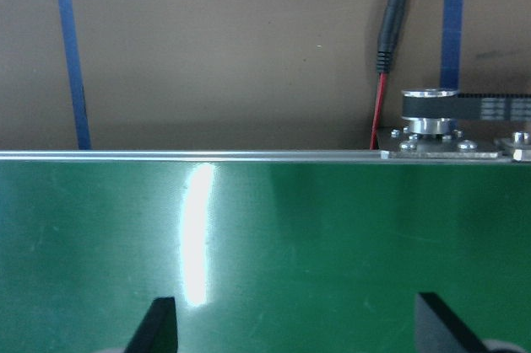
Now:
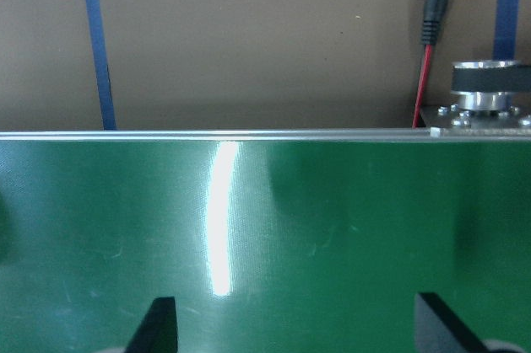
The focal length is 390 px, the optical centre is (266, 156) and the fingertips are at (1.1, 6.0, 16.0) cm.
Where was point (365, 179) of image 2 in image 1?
[328, 196]
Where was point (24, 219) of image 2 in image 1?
[3, 232]
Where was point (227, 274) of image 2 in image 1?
[207, 278]
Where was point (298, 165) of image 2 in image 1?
[271, 183]
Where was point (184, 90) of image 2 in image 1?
[159, 111]
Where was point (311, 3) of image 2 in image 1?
[277, 33]
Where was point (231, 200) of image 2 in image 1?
[210, 214]
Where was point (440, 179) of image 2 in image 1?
[391, 194]
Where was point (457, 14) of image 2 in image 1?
[407, 46]
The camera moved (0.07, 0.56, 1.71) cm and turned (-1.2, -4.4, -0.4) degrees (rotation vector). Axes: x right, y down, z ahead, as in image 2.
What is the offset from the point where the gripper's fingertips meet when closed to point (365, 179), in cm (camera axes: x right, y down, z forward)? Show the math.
In image 1: (328, 196)
Lens distortion: small
Without the rotation = (328, 196) rotated by (1.2, 4.4, 0.4) degrees = (359, 189)
Parallax in y = 189 − 179 = 10 px
Pixels from centre = 189 − 156 = 33 px
Depth = (focal length × move down − pixels from centre × move ahead) ÷ parallax = (390 × 0.56 − 33 × 1.71) ÷ 10 = (218.4 − 56.43) ÷ 10 = 161.97 ÷ 10 = 16.2 cm
Right of the camera = (x − centre x) × depth ÷ focal length = (365 − 266) × 16.2 ÷ 390 = 4.1 cm
Down from the camera = (y − centre y) × depth ÷ focal length = (179 − 156) × 16.2 ÷ 390 = 1.0 cm
Offset = (right, down, depth) − fingertips = (4.1, 1.0, 16.2) − (1.1, 6.0, 16.0) = (3.0, -5.0, 0.2) cm
Is that point where the fingertips would close? no
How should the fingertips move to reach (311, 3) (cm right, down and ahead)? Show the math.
In image 1: (277, 33)
Lens distortion: small
Without the rotation = (277, 33) rotated by (1.2, 4.4, 0.4) degrees = (308, 23)
Parallax in y = 23 − 3 = 20 px
Pixels from centre = 23 − 156 = -133 px
Depth = (focal length × move down − pixels from centre × move ahead) ÷ parallax = (390 × 0.56 − (-133) × 1.71) ÷ 20 = (218.4 − (-227.43)) ÷ 20 = 445.83 ÷ 20 = 22.3 cm
Right of the camera = (x − centre x) × depth ÷ focal length = (311 − 266) × 22.3 ÷ 390 = 2.6 cm
Down from the camera = (y − centre y) × depth ÷ focal length = (3 − 156) × 22.3 ÷ 390 = -8.7 cm
Offset = (right, down, depth) − fingertips = (2.6, -8.7, 22.3) − (1.1, 6.0, 16.0) = (1.5, -14.7, 6.3) cm
Is that point where the fingertips would close? no
